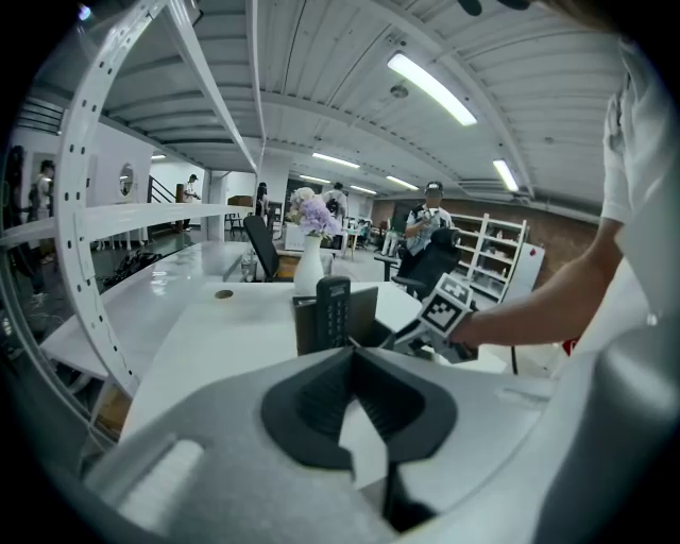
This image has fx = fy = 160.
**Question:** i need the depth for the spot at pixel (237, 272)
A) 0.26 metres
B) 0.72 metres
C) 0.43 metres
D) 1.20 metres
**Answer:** D) 1.20 metres

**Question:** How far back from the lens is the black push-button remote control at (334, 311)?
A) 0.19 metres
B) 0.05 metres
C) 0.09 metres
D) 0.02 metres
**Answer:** A) 0.19 metres

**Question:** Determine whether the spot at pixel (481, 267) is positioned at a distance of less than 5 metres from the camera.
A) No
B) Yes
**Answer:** B) Yes

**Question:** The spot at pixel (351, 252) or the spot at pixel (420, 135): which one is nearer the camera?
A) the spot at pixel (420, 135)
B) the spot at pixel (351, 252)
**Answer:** A) the spot at pixel (420, 135)

